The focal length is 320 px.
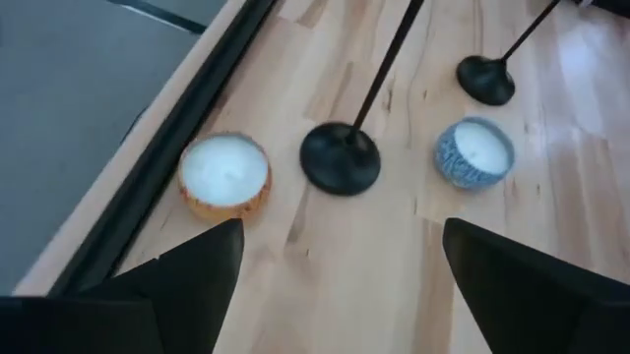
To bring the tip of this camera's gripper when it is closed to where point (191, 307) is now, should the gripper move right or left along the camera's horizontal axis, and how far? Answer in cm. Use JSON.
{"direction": "left", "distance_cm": 3.8}

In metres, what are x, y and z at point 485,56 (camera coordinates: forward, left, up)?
(0.386, -0.206, 0.151)

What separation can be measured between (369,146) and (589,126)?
0.283 meters

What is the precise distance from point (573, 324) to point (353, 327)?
18.8 cm

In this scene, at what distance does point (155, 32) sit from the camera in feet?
4.736

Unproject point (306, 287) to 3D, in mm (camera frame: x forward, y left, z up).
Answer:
(234, 8, -79)

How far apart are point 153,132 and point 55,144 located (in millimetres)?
1160

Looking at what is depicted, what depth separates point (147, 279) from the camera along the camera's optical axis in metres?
0.064

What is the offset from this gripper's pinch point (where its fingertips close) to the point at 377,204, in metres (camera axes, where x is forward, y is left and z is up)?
(0.173, -0.043, -0.002)

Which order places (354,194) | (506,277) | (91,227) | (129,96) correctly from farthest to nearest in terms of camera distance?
(129,96), (354,194), (91,227), (506,277)

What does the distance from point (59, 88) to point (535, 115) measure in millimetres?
1521

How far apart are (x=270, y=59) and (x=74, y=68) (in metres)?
1.351

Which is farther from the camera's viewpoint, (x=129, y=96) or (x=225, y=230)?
(x=129, y=96)

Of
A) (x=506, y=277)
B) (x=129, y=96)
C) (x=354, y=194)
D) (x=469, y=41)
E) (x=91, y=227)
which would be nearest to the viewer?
(x=506, y=277)

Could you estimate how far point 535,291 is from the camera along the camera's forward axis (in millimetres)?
68

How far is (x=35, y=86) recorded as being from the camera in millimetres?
1193

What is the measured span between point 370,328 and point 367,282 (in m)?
0.033

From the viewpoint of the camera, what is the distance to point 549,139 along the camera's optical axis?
0.346m

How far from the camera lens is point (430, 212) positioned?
29.0 centimetres

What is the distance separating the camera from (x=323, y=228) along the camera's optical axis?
260 mm

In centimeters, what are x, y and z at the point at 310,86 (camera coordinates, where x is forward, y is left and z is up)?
(32.7, 0.7, 9.7)

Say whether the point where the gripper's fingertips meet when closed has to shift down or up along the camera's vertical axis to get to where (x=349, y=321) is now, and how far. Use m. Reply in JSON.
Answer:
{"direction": "down", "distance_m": 0.083}

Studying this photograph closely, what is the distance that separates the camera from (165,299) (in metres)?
0.062

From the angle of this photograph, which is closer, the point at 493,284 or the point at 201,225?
the point at 493,284

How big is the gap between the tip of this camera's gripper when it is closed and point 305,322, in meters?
0.140

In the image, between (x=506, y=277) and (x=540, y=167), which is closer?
(x=506, y=277)

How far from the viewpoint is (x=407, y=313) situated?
0.242 metres
